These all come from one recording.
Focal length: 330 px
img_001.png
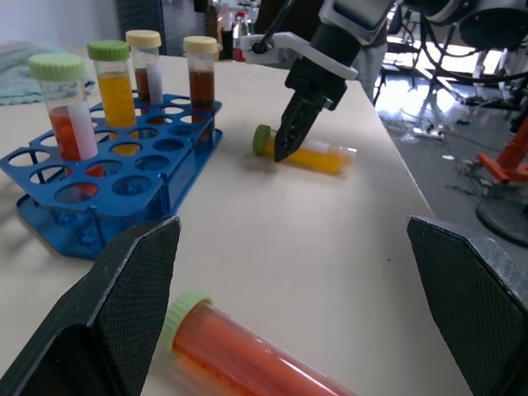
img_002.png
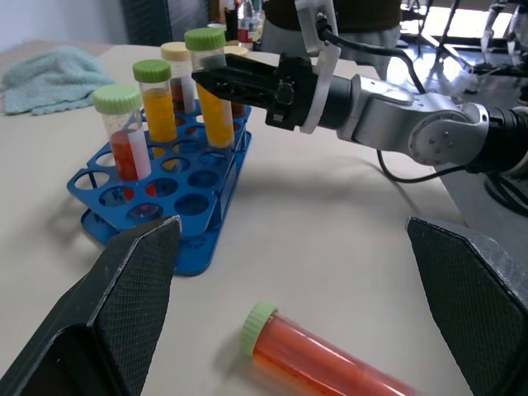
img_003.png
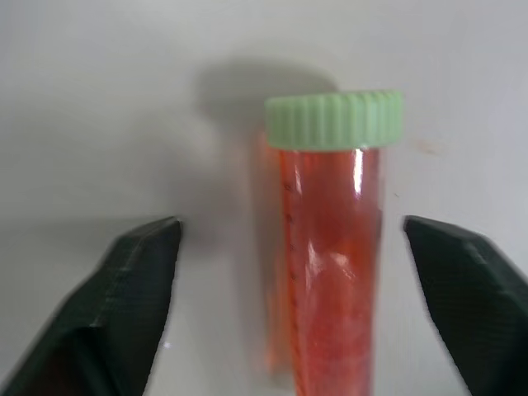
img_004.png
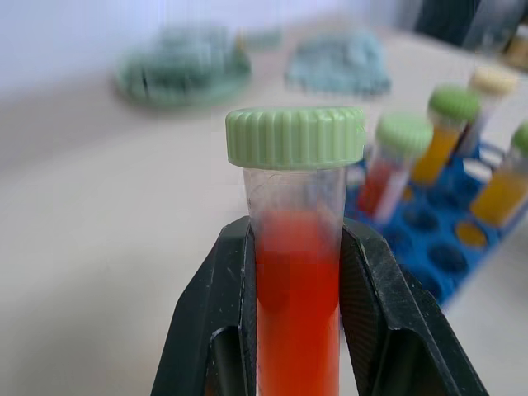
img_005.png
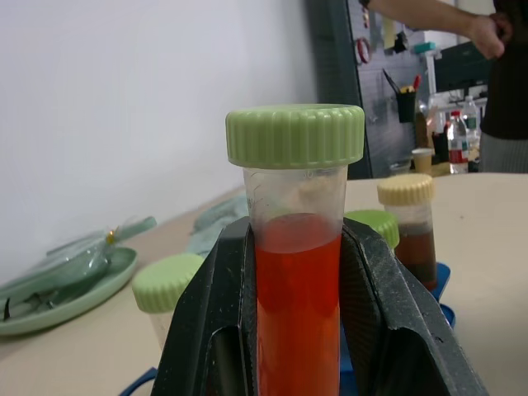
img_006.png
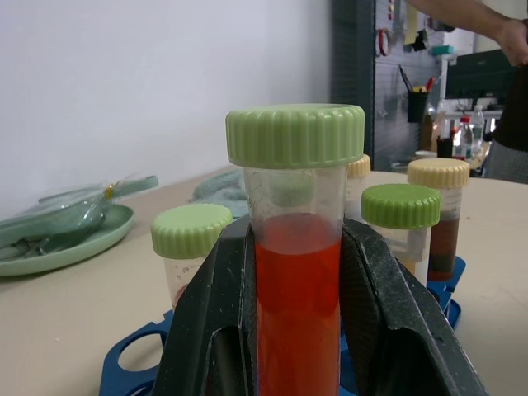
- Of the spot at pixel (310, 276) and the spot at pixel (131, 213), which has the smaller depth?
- the spot at pixel (310, 276)
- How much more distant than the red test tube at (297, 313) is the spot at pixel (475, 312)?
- 15.8 cm
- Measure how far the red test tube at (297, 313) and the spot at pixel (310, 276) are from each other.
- 1.2 cm
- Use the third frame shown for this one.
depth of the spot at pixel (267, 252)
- 11.1 cm
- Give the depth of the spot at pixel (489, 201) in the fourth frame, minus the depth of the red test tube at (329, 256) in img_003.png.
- 15.1 cm
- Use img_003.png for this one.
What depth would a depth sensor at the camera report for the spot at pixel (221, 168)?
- 10.1 cm
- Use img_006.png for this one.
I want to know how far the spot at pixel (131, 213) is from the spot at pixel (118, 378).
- 33.2 cm
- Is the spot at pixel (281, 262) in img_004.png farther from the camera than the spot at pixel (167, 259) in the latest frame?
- no
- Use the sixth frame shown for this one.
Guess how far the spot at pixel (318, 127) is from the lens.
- 6.6 cm
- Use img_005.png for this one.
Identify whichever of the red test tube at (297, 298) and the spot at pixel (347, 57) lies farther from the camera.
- the spot at pixel (347, 57)
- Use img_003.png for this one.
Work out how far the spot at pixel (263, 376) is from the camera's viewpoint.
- 12.5 cm
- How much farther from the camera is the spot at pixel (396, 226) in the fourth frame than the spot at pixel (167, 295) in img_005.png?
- 10.0 cm
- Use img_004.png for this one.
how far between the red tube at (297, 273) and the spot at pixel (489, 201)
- 22.8 cm
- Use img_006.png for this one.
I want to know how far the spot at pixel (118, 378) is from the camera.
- 15.0 cm
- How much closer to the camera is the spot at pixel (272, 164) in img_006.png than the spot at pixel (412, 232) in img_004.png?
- 16.6 cm
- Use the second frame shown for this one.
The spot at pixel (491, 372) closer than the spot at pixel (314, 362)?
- yes
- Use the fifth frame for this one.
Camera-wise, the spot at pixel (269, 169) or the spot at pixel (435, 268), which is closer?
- the spot at pixel (269, 169)
